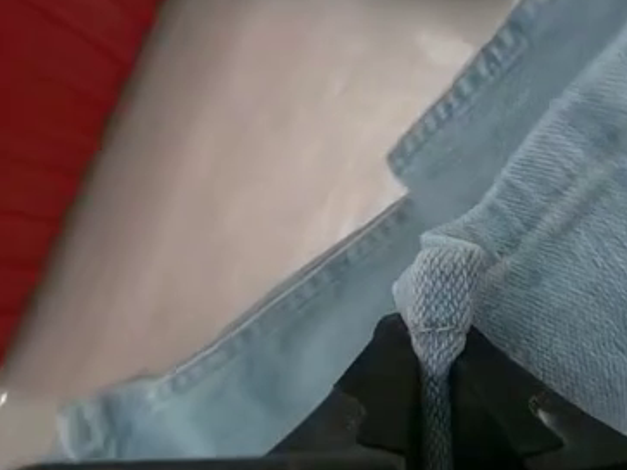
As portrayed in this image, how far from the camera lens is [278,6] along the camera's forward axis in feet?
1.218

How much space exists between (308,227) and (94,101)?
175mm

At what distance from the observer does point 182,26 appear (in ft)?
1.338

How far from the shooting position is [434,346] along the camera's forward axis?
88mm

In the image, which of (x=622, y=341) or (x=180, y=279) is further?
(x=180, y=279)

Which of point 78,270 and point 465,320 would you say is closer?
point 465,320

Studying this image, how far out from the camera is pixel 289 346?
0.966ft

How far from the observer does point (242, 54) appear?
0.377m

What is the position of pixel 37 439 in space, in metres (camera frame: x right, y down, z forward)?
(-0.185, 0.138, 0.393)

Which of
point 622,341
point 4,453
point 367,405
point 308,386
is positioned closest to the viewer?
point 367,405

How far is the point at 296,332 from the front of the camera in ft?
0.969

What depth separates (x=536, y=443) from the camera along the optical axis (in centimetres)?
5.8

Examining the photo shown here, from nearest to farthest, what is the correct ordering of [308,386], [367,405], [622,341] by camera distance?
[367,405] < [622,341] < [308,386]

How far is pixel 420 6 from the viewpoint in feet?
1.059

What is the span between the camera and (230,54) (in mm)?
382

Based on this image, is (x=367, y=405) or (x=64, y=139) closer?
(x=367, y=405)

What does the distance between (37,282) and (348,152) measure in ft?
0.766

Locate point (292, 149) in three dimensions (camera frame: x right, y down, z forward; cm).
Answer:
(-1.2, -5.1, 34.3)

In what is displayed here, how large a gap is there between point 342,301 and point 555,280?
179 millimetres

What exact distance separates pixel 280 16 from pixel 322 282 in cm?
18.3

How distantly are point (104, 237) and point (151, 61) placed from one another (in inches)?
5.09

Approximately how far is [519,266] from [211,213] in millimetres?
267

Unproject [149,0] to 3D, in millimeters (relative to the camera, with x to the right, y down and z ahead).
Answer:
(-110, -159, 396)
